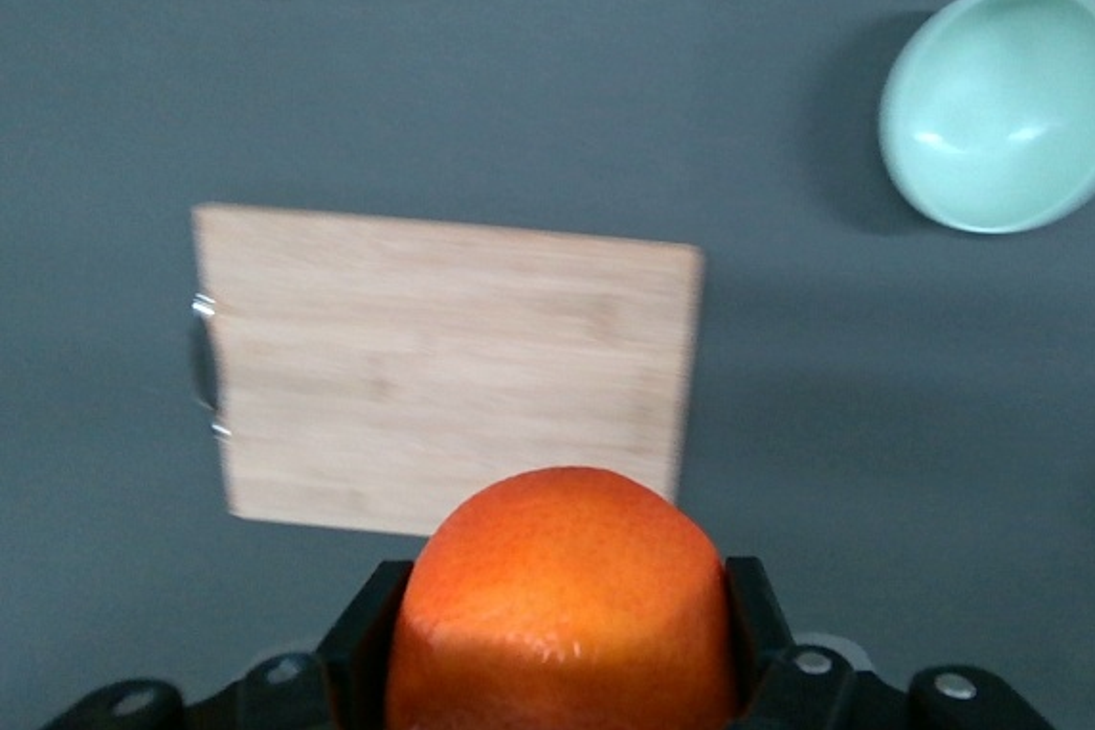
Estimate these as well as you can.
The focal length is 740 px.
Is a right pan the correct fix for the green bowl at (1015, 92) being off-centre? yes
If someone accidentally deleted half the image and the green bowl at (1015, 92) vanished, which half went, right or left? right
